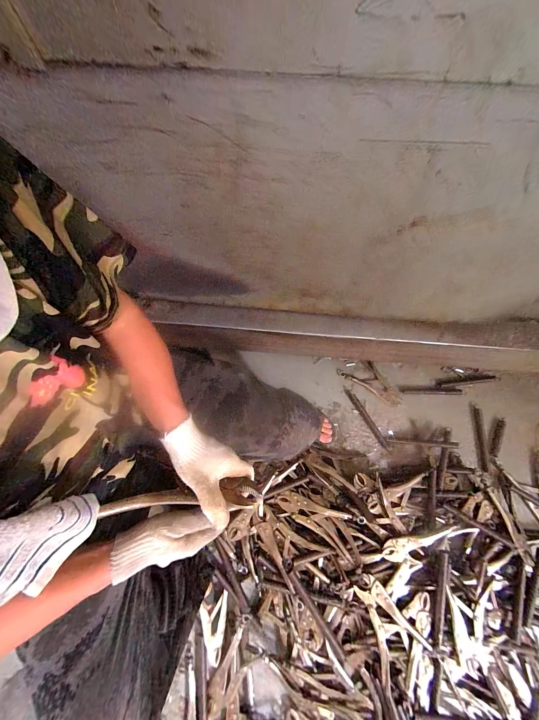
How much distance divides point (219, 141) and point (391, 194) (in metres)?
0.222

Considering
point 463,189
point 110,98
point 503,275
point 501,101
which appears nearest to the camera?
point 501,101

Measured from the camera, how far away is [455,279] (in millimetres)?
481

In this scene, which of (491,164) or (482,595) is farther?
(482,595)

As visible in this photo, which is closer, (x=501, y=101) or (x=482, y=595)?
(x=501, y=101)

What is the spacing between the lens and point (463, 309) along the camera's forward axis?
0.569m

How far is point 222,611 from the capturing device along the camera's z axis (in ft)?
2.205

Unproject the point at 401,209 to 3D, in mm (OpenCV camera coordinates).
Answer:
(182, -207, 336)

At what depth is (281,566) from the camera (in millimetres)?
628

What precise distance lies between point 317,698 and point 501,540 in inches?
24.36

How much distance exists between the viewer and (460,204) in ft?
1.066

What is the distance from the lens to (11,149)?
0.599ft

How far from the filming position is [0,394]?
7.20 inches

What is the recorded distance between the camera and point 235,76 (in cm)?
22.1

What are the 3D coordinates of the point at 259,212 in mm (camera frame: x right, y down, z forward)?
(-15, -219, 361)

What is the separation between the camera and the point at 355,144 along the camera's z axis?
0.274 metres

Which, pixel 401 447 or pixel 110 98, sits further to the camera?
pixel 401 447

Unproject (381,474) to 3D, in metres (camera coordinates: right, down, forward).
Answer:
(0.351, 0.359, 0.766)

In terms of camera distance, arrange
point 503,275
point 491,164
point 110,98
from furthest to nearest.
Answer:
point 503,275 → point 491,164 → point 110,98

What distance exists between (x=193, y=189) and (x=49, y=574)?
1.552 ft

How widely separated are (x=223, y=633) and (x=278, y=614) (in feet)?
0.527

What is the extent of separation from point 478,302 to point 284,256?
45.2 centimetres

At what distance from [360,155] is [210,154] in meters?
0.178
